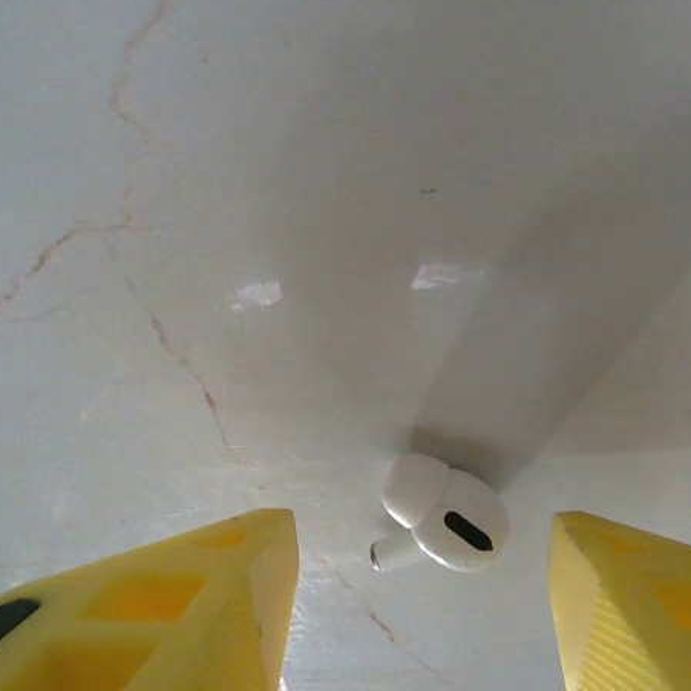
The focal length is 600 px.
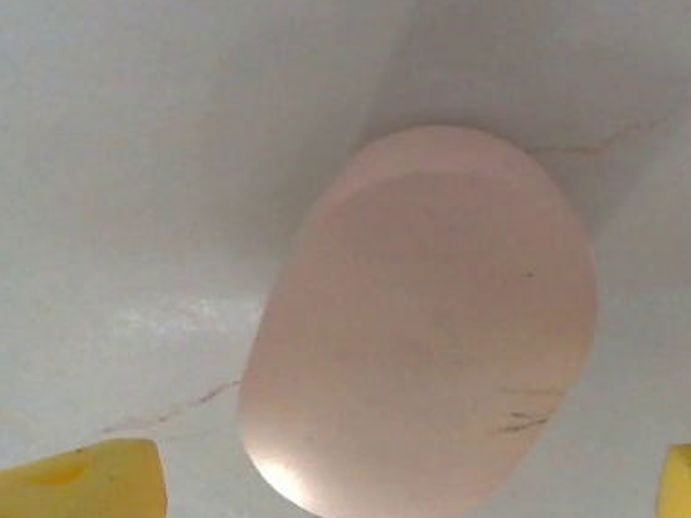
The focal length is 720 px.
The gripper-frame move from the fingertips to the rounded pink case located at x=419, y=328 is 0.1cm right, 1.8cm up and 0.8cm forward.
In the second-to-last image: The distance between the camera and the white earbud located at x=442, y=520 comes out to 10.1cm.
